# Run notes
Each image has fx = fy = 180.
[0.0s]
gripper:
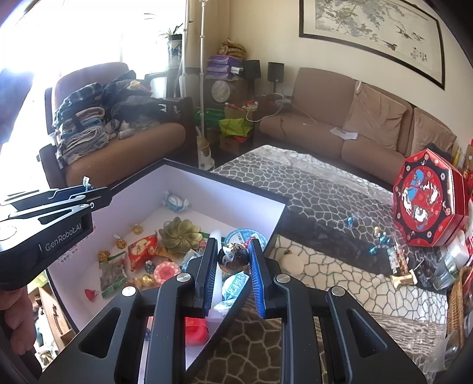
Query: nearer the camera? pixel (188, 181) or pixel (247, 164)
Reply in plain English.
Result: That's pixel (188, 181).
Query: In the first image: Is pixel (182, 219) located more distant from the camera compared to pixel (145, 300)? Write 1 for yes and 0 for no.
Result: 1
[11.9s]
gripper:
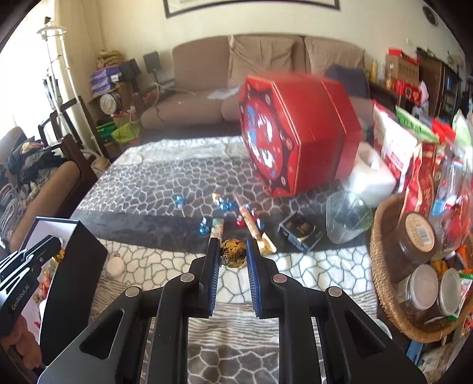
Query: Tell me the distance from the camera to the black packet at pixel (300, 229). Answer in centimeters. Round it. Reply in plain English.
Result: The depth is 31 centimetres.
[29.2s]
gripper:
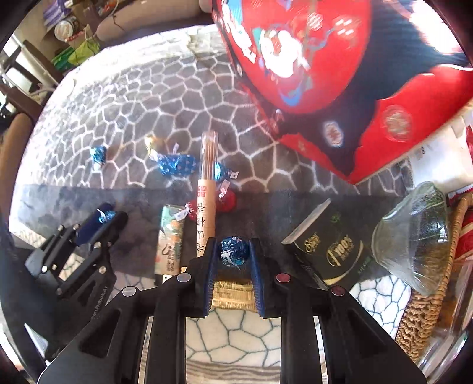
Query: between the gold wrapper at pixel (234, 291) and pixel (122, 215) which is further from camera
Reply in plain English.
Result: That's pixel (122, 215).
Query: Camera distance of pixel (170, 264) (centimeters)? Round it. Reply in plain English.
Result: Close to 16 centimetres.
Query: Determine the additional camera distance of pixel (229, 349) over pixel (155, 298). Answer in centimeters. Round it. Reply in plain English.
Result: My estimate is 7 centimetres.
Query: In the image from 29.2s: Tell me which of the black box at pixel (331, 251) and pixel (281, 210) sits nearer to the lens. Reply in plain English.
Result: Closer: the black box at pixel (331, 251)
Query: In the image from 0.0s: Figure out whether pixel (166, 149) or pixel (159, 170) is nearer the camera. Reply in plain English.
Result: Looks like pixel (159, 170).
